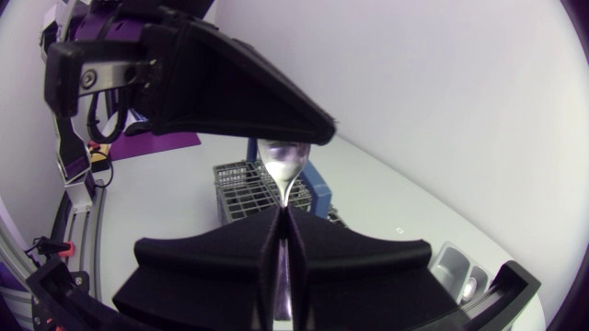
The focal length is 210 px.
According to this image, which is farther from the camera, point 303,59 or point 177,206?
point 303,59

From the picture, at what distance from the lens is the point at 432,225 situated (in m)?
0.438

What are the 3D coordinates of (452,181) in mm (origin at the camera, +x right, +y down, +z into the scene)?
(535, 86, 514)

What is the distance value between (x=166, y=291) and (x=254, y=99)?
0.223ft

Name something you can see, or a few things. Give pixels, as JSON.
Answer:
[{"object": "spoon", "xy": [282, 158]}]

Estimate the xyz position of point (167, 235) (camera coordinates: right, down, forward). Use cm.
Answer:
(-22.7, 15.4, 33.2)

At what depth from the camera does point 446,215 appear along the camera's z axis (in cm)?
47.4

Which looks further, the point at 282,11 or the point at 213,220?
the point at 282,11

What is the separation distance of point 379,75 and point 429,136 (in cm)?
28.7

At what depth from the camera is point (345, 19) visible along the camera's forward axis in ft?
2.411

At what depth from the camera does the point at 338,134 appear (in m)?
0.916

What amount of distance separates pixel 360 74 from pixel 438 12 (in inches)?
16.24

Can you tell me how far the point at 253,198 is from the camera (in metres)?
0.298

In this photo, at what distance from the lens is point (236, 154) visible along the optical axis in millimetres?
653

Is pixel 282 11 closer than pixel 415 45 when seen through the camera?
No

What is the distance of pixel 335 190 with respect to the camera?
0.542 meters

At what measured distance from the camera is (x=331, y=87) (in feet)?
2.924

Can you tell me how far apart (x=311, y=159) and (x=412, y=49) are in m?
0.525
